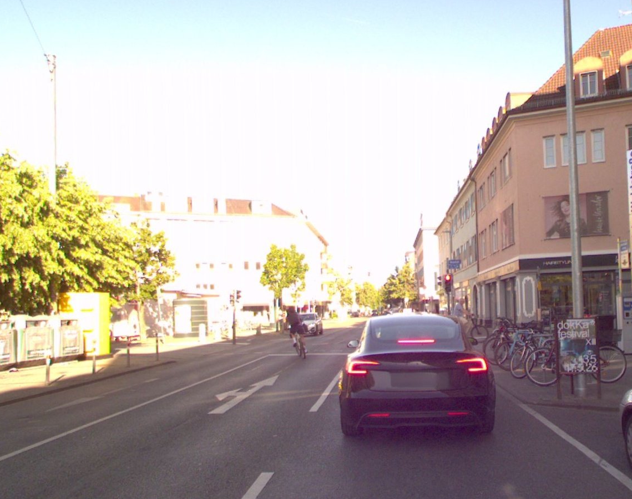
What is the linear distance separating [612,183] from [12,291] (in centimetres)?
2490

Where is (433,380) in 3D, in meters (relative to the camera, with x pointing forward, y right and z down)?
(5.56, 1.28, 1.40)

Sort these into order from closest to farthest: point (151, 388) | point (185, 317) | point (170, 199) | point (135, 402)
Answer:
1. point (135, 402)
2. point (151, 388)
3. point (185, 317)
4. point (170, 199)

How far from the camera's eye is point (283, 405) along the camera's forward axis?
8.68 m

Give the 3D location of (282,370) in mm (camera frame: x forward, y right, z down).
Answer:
(14075, -795, 3148)

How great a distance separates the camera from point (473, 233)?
4094 cm

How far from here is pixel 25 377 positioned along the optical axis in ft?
51.0

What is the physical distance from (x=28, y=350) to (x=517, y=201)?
21.7m

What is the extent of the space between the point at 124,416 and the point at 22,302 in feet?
42.0

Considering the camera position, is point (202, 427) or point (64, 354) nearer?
point (202, 427)

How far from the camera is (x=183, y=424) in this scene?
292 inches

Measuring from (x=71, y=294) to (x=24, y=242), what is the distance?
3.81 m

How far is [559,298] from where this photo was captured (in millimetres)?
30563

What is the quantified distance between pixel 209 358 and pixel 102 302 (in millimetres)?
4472

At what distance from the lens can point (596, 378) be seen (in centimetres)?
946

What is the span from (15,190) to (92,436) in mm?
13165

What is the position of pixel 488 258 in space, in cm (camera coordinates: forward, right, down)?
(3465, 1160, 60)

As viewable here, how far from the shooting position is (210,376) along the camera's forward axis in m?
13.7

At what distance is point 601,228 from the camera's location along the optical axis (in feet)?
80.4

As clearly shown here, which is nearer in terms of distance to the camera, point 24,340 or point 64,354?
point 24,340

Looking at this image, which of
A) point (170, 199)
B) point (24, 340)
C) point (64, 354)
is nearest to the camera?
point (24, 340)

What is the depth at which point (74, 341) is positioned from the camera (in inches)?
760

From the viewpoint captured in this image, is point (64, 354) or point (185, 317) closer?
point (64, 354)
